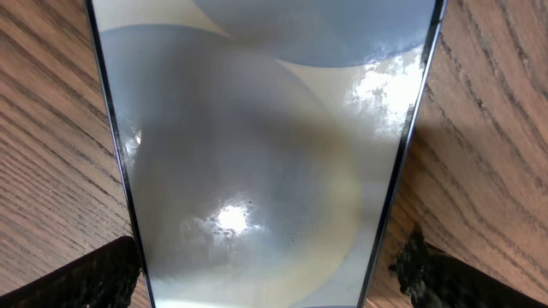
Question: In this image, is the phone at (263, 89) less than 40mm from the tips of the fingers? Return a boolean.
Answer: false

